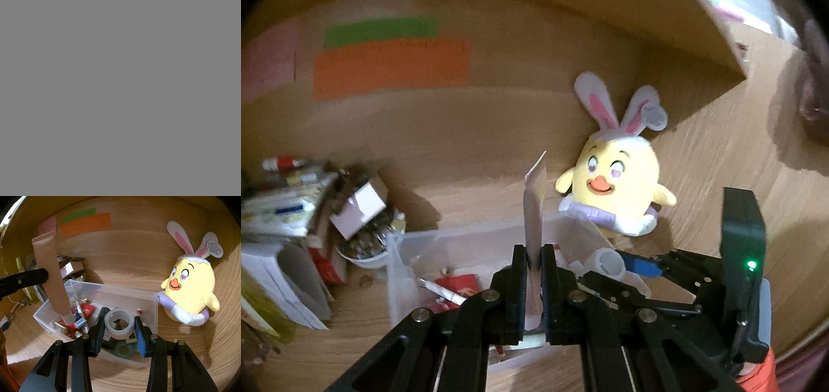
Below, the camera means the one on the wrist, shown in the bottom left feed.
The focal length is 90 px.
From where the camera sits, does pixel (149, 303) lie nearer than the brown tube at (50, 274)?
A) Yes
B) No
B) No
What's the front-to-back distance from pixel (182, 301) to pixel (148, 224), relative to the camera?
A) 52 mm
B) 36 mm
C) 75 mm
B) 36 mm
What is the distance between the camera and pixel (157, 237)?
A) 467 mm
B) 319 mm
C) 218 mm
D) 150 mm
C) 218 mm
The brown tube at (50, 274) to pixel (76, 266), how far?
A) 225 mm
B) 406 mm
A) 225 mm
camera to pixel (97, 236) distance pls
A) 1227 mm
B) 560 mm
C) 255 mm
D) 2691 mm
C) 255 mm
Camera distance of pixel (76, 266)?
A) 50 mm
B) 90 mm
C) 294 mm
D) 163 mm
C) 294 mm
